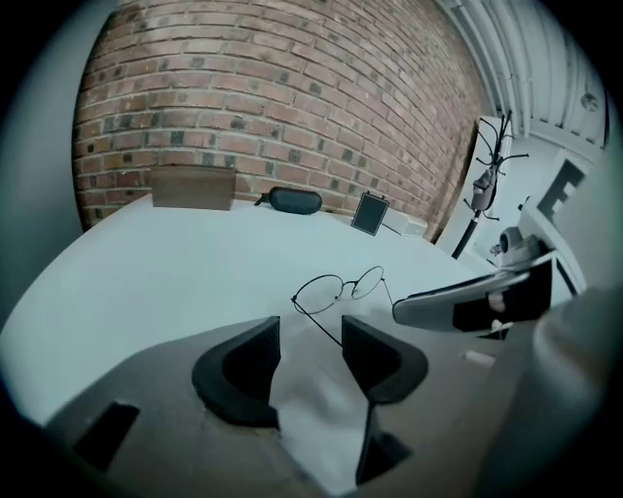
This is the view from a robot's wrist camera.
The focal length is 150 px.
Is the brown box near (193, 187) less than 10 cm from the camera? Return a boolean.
false

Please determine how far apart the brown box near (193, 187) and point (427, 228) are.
The real-world distance between the brown box near (193, 187) and point (427, 228) is approximately 141.0 cm.

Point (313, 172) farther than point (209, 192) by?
Along the optical axis, point (313, 172) is offset behind point (209, 192) by 19.2 cm.

